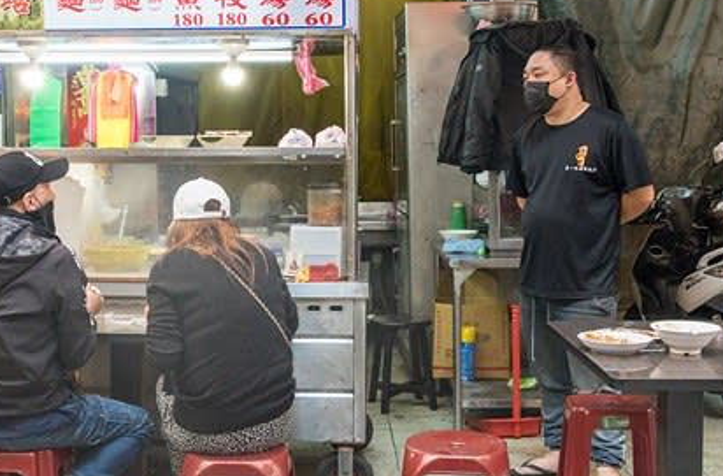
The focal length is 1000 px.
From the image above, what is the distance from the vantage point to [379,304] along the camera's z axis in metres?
8.09

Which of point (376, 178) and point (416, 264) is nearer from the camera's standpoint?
point (416, 264)

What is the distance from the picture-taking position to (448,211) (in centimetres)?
735

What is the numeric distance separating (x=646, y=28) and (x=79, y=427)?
6026 mm

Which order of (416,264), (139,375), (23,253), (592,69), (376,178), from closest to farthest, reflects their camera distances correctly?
(23,253)
(139,375)
(592,69)
(416,264)
(376,178)

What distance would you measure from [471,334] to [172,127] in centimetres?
232

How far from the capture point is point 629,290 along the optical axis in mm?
8210

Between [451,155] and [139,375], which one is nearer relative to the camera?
[139,375]

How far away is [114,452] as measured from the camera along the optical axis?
390cm

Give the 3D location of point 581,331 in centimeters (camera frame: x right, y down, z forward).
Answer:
(88, 37, 417)

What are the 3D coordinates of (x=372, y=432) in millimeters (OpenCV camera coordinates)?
(57, 1119, 5908)

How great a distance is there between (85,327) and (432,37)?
412 centimetres

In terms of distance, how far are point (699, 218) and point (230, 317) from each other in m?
4.00

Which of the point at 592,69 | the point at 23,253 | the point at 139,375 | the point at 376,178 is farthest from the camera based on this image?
the point at 376,178

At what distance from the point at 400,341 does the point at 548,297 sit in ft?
9.95

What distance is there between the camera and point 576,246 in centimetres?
487

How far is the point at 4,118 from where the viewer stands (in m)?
5.51

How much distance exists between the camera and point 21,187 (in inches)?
145

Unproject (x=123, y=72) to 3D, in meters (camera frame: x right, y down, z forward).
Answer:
(-1.26, -0.87, 5.14)

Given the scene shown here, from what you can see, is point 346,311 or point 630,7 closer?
point 346,311

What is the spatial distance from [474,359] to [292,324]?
9.52 ft

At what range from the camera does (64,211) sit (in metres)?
5.18

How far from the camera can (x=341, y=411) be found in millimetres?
4753
